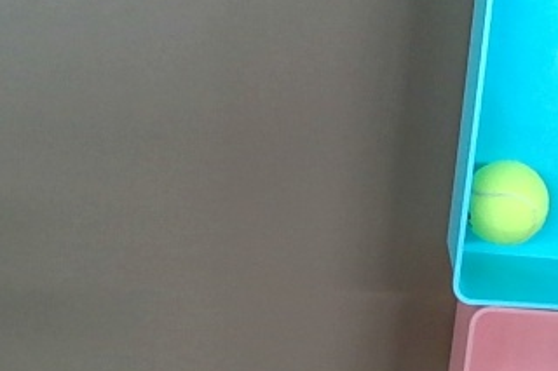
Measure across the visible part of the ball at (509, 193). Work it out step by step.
True size ≈ 6.4 cm
Edge pixels: (509, 161), (509, 244)
Size in pixels = 244 − 161 = 83 px
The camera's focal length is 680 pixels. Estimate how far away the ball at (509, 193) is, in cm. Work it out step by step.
Depth = focal length × true size ÷ size in pixels = 680 × 6.4 ÷ 83 = 52.4 cm
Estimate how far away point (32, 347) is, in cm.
59.2
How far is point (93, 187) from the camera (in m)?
0.562
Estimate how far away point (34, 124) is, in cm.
55.0
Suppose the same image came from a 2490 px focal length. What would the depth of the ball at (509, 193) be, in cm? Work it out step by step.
Depth = focal length × true size ÷ size in pixels = 2490 × 6.4 ÷ 83 = 192.0 cm
